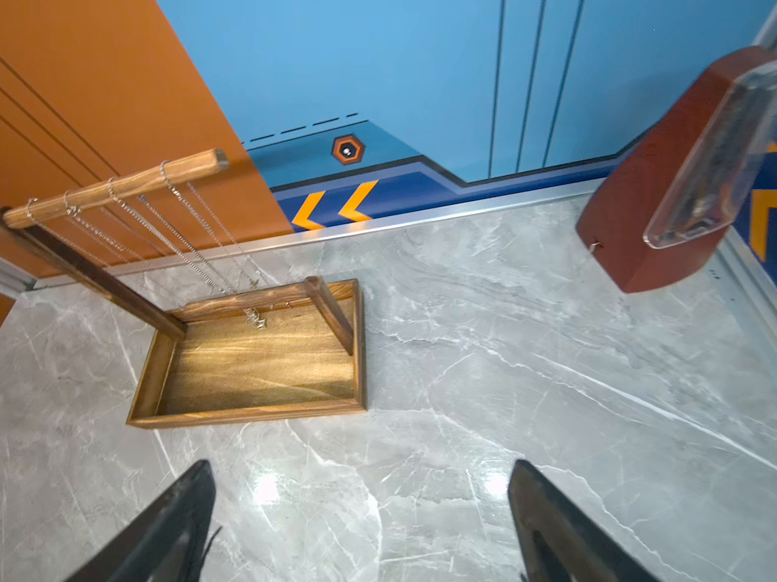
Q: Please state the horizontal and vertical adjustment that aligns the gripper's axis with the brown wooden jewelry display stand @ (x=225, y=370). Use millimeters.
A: Left: 190 millimeters / down: 211 millimeters.
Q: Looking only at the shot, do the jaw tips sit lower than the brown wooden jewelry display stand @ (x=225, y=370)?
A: Yes.
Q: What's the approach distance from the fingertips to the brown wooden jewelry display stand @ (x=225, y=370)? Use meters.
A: About 0.297 meters.
